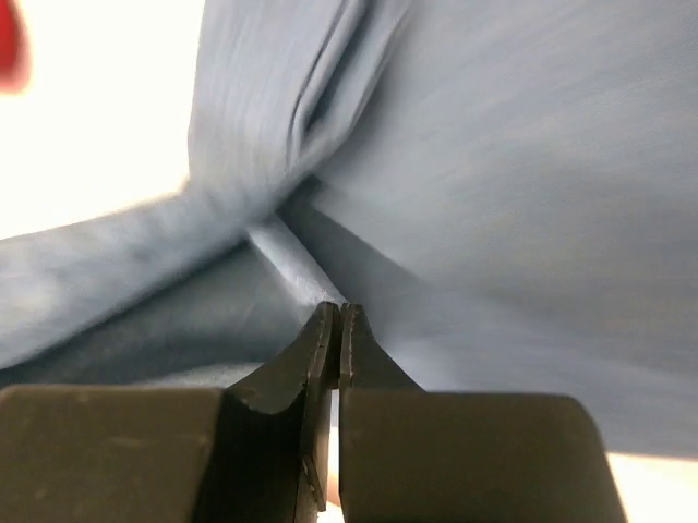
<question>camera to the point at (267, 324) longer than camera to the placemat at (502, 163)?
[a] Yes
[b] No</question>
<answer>a</answer>
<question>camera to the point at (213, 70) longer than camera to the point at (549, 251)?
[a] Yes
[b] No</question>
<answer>a</answer>
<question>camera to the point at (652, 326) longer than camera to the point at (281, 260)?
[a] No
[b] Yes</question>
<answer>a</answer>
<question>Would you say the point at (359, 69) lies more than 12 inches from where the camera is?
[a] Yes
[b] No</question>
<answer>b</answer>
